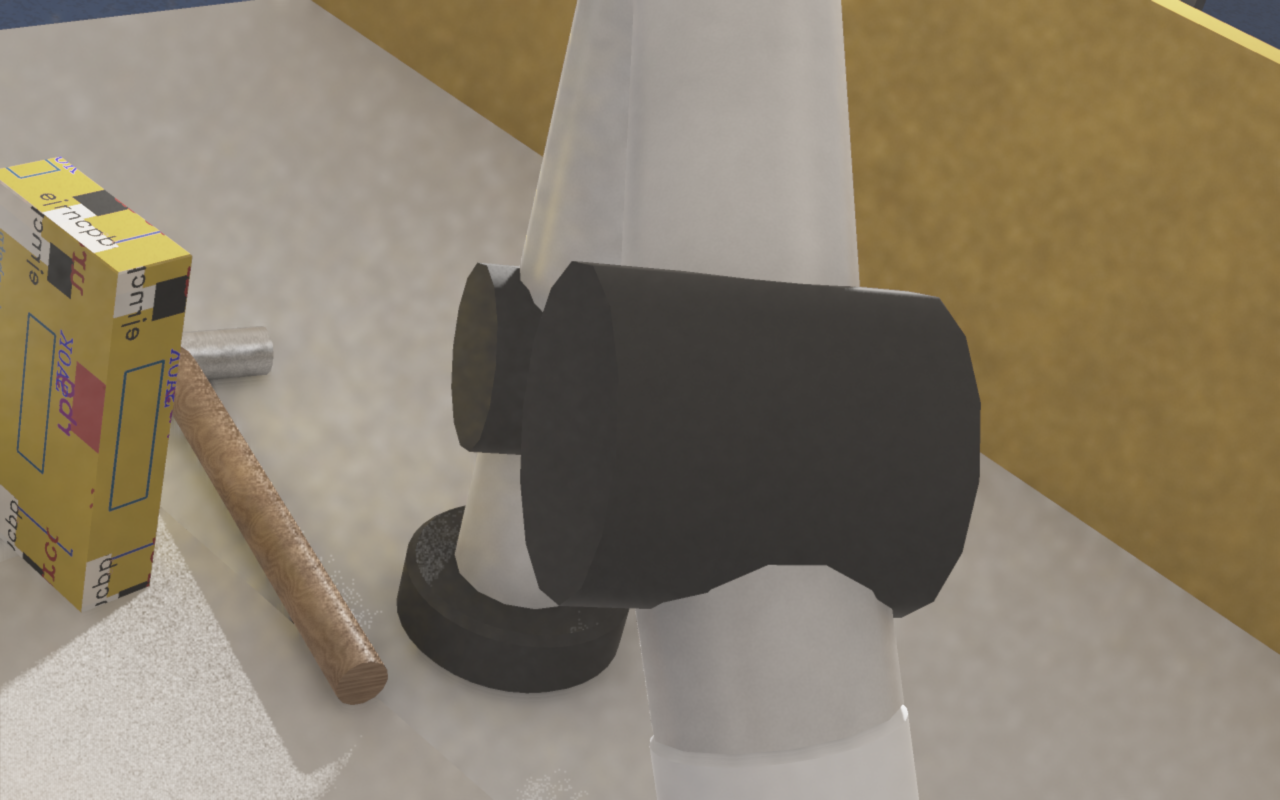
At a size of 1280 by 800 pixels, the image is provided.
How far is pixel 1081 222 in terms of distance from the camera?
1.13 metres

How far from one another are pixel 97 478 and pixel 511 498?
180 mm

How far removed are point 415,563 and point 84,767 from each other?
18.2 centimetres

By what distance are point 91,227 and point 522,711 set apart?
28.9 cm

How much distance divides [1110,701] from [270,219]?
1.928 feet

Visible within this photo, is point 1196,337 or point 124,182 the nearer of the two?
point 1196,337

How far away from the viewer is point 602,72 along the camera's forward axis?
0.80m

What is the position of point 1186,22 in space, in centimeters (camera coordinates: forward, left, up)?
(106.0, -28.7, 19.8)

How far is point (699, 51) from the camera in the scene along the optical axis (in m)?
0.56

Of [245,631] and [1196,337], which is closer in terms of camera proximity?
[245,631]

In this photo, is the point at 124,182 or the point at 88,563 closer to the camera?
the point at 88,563

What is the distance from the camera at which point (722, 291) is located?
0.48 meters

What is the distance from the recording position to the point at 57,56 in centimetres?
138.7

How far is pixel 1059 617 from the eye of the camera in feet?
3.58

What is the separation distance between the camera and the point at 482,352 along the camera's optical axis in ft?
2.86

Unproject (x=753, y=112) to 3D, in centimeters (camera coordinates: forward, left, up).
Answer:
(54.0, -3.0, 7.7)

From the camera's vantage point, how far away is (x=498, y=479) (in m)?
0.91
